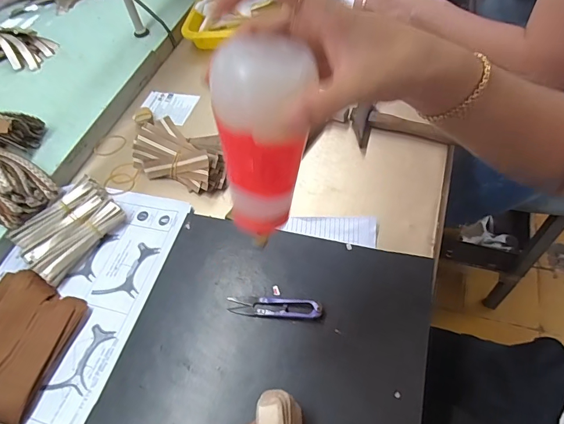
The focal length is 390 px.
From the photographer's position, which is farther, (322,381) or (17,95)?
(17,95)

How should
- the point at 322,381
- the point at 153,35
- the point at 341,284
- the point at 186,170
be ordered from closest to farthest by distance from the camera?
the point at 322,381 → the point at 341,284 → the point at 186,170 → the point at 153,35

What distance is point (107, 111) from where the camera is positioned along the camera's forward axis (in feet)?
2.137

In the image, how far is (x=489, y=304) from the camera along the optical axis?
1146 millimetres

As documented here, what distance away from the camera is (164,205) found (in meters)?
0.548

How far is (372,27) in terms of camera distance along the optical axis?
0.234 metres

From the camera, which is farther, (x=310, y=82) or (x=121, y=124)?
(x=121, y=124)

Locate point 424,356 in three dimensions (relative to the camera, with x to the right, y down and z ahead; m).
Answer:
(0.138, 0.139, 0.379)

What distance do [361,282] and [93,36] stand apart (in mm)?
716

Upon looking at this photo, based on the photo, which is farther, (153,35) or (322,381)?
(153,35)

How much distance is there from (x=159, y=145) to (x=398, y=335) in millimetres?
399

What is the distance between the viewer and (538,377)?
0.405 metres

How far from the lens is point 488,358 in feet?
1.575

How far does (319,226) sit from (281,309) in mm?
128

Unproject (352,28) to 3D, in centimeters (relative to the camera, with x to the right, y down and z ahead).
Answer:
(4.1, -10.7, 22.9)

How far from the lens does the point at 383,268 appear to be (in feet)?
1.407

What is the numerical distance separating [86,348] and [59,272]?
10.4cm

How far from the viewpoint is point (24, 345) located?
1.414 feet

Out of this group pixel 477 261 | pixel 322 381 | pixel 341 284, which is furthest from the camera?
pixel 477 261

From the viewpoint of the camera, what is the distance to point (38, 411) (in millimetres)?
411

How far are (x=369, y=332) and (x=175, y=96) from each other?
516 millimetres

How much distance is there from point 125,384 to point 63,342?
4.20 inches

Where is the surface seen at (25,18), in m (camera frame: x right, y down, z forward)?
(-0.559, -0.422, 0.859)
